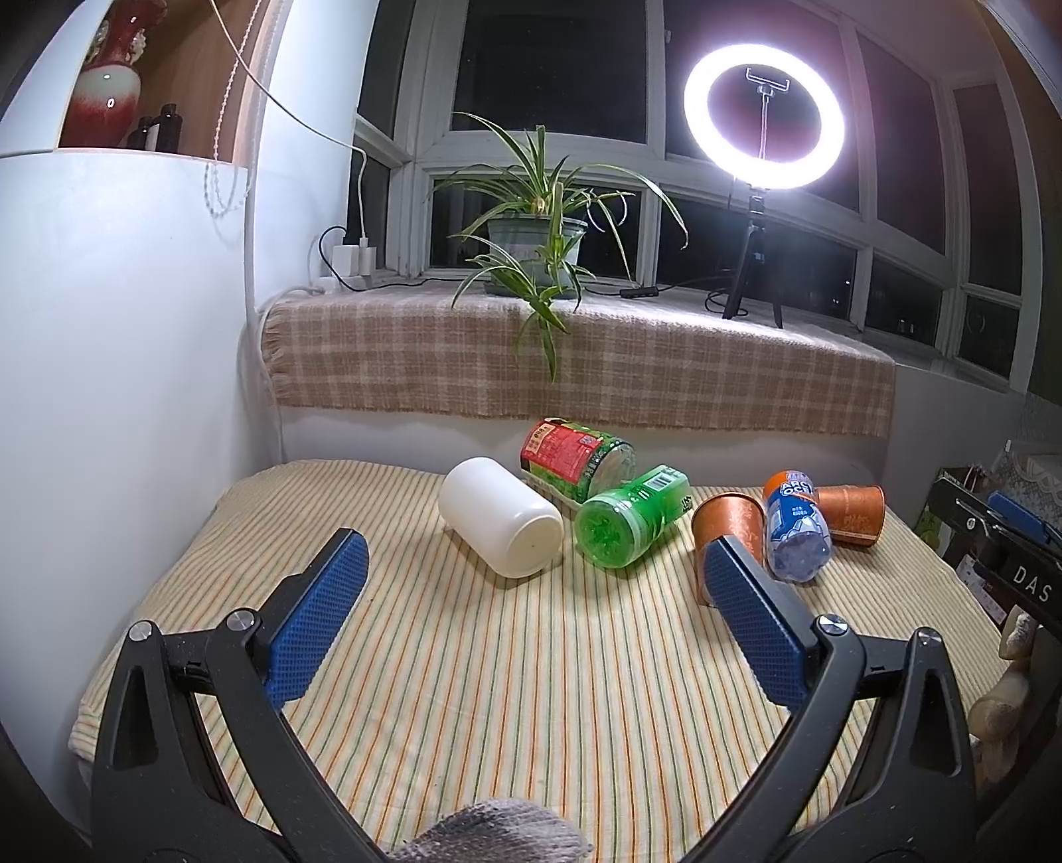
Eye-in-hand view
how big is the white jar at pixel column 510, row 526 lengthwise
Approximately 11.3 cm.

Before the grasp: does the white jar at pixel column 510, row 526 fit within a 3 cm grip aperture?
No

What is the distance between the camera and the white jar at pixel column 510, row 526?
It's 29.1 cm away.

